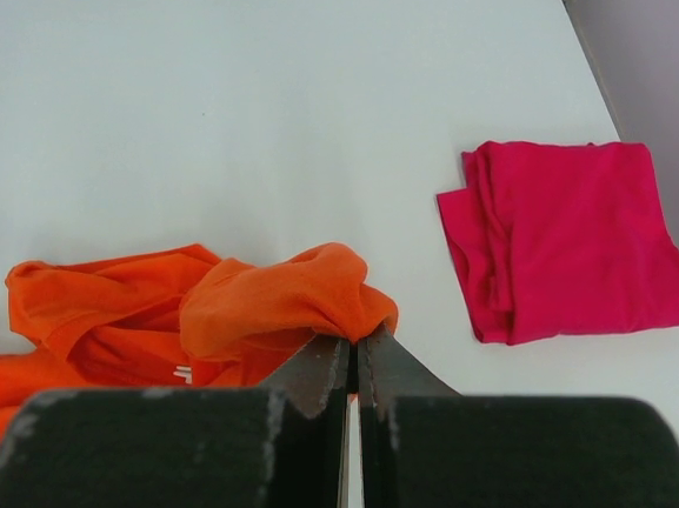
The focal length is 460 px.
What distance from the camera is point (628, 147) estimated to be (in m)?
0.46

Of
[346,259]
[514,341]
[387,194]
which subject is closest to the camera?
[346,259]

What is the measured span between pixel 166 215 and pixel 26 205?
0.398ft

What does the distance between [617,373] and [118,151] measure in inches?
20.61

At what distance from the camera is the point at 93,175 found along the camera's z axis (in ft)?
1.43

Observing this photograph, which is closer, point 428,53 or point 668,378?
point 668,378

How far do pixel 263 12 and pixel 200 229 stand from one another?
27.1 centimetres

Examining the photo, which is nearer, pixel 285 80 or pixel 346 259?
pixel 346 259

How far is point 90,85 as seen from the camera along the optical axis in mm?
467

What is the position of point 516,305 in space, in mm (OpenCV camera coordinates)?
(155, 45, 396)

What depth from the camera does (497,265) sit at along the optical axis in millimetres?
413

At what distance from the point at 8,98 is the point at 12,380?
281 mm

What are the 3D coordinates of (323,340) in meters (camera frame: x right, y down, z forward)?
(-0.004, 0.020, 0.107)

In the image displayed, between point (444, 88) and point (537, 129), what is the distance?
0.376 ft

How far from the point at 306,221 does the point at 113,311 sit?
0.594 feet

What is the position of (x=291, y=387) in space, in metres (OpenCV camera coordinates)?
(-0.008, 0.023, 0.080)

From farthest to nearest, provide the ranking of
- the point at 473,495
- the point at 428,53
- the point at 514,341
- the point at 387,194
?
the point at 428,53
the point at 387,194
the point at 514,341
the point at 473,495

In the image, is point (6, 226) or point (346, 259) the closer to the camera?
point (346, 259)

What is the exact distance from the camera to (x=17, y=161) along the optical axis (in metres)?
0.43

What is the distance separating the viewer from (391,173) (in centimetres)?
46.9

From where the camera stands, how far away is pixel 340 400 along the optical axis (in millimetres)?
75

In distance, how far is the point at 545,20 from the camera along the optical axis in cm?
56.7

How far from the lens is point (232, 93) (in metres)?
0.48
